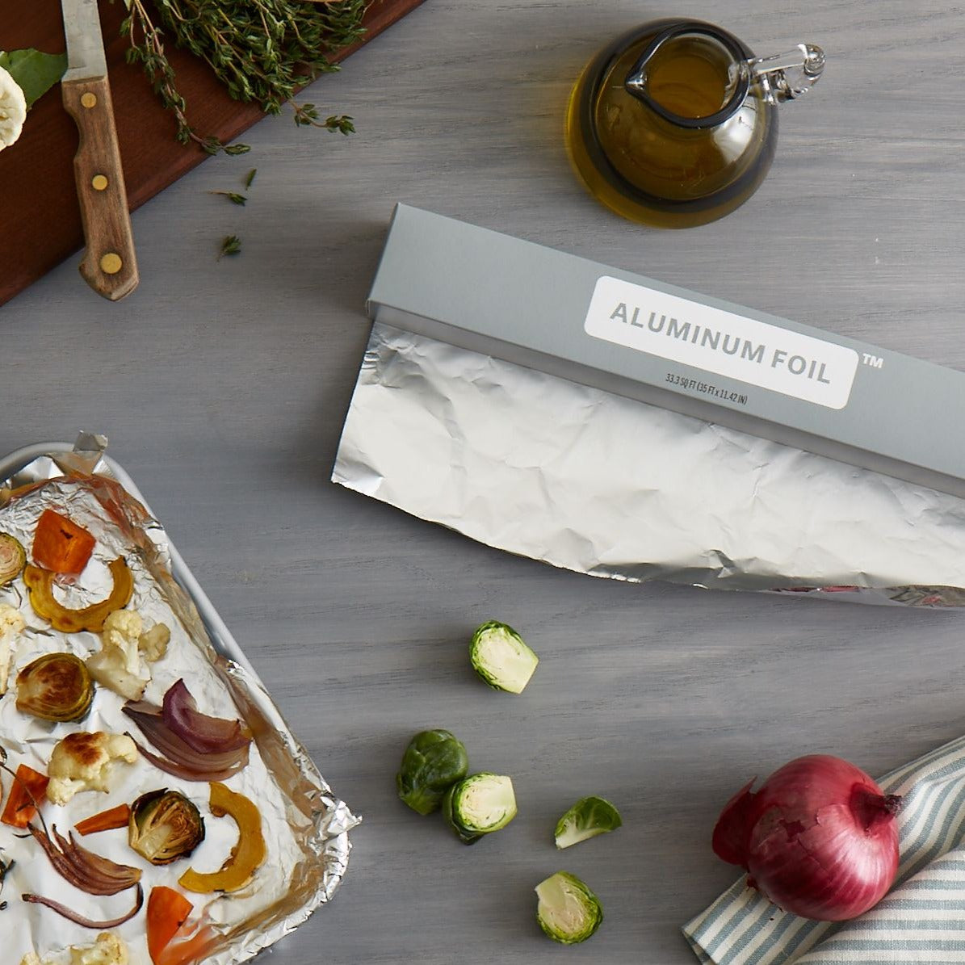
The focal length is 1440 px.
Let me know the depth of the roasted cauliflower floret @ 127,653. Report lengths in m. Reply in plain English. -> That's 0.678 m.
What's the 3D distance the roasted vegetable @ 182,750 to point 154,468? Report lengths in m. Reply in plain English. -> 0.139 m or so.
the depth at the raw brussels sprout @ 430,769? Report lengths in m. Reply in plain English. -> 0.701 m, roughly.
